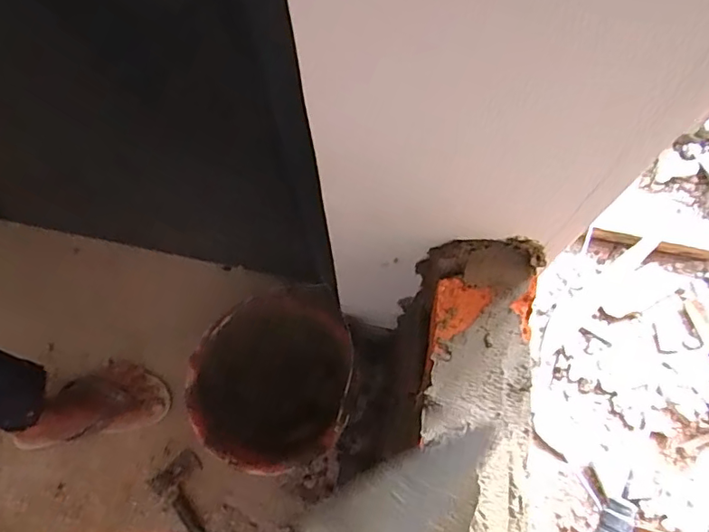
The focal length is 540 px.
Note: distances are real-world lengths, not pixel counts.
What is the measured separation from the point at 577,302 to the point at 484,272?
57.6cm

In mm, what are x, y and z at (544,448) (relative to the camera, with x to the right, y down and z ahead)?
(310, 297, 874)

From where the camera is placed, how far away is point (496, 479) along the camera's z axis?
365 mm

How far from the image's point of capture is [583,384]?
0.901 metres

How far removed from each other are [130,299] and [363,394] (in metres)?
0.445

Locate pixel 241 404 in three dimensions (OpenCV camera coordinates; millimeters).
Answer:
(-181, 222, 855)

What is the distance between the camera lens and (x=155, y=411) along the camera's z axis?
2.926ft

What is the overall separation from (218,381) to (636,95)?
74.2cm

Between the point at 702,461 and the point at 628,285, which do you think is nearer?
the point at 702,461

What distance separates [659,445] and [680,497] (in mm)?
79

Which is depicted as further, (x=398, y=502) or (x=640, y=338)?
(x=640, y=338)

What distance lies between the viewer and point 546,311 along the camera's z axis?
94.2 cm

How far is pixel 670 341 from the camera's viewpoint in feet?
3.010

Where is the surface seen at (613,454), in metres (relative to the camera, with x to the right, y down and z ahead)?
(0.416, 0.303, 0.861)

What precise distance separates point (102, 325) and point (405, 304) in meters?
0.564

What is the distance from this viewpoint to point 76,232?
0.991 metres

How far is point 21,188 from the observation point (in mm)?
857

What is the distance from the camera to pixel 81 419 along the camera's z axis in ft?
2.761

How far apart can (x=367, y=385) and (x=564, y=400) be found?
1.089 feet

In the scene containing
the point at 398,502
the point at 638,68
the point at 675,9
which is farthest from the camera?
the point at 398,502

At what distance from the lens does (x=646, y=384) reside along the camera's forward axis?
2.930ft

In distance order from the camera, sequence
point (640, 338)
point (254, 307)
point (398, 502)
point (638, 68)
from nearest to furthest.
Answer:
point (638, 68) < point (398, 502) < point (254, 307) < point (640, 338)

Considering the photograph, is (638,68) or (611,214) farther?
(611,214)
